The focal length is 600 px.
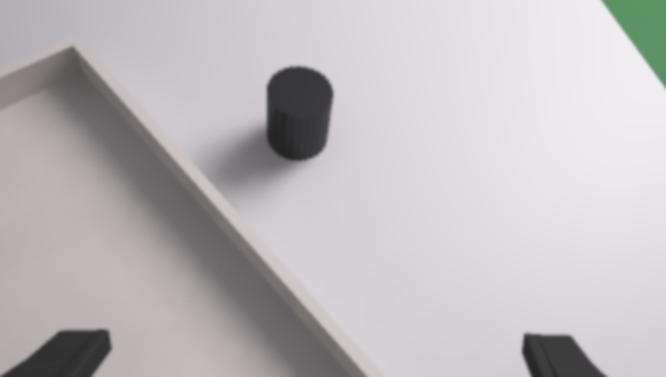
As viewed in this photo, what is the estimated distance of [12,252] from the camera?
21.0 cm

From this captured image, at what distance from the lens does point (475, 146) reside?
25.5cm

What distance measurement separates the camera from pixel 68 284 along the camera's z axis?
0.206 m

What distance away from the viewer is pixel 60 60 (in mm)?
241

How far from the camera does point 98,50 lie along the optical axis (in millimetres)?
263

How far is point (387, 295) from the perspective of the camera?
21.6cm

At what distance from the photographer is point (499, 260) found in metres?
0.227

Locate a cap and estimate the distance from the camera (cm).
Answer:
[299,113], 22.0 cm
